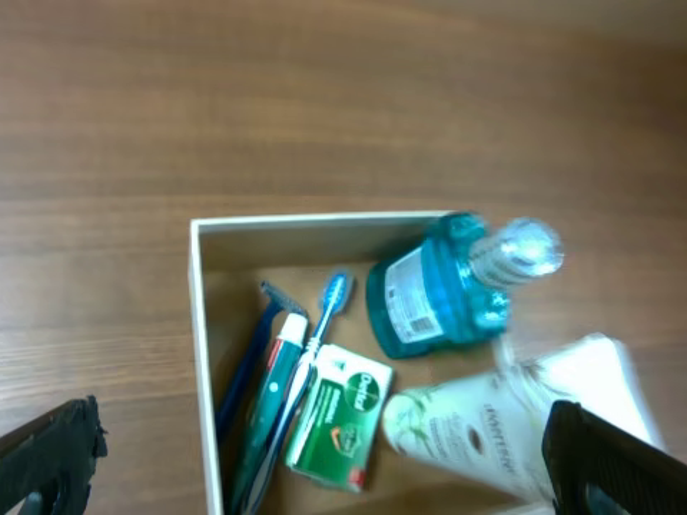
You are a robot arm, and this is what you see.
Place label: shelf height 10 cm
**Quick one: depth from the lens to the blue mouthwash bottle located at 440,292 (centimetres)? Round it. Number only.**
28

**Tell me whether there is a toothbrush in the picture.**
Yes, there is.

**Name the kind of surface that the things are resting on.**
They are on a brown wood-grain surface.

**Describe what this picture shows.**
An open box holding toiletries, including a toothbrush, a razor, a blue bottle, a green and white packet and tubes, sits on a wooden surface with black gripper fingers at the edges.

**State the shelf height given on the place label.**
10 cm

